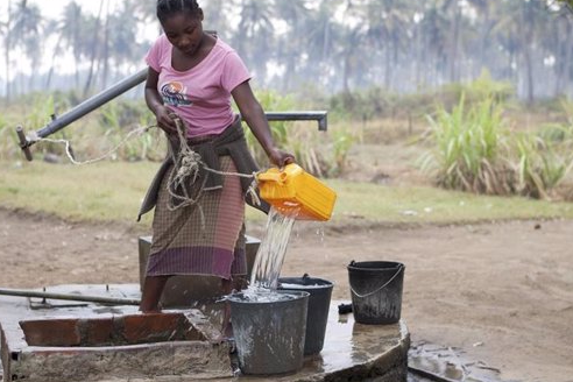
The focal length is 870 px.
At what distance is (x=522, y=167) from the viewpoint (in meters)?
13.2

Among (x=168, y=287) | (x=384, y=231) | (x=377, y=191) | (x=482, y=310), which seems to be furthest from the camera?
(x=377, y=191)

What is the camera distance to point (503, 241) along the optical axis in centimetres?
912

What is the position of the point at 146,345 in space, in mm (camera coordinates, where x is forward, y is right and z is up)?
(3100, -499, -549)

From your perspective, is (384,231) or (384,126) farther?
(384,126)

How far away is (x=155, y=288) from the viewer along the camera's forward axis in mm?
3861

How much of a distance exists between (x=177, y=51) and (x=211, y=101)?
10.1 inches

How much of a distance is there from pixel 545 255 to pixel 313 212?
544 cm

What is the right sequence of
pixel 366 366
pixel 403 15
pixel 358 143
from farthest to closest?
pixel 403 15 > pixel 358 143 > pixel 366 366

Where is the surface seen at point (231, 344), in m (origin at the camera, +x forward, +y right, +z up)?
(3.36, -0.21, -0.59)

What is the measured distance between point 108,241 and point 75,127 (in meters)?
10.1

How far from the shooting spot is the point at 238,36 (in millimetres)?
74772

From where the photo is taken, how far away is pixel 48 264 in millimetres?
7506

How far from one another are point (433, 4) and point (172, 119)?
6855 cm

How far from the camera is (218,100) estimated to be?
12.2 feet

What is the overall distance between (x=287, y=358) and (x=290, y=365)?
4 cm

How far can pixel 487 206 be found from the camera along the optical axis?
1185 centimetres

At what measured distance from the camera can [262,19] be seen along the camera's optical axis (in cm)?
7696

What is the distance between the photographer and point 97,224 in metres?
9.67

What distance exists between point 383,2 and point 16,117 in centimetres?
5305

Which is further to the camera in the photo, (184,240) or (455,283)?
(455,283)

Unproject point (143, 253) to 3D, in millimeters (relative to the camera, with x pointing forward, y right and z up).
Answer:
(4963, -814, -355)

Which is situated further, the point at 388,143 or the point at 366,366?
the point at 388,143
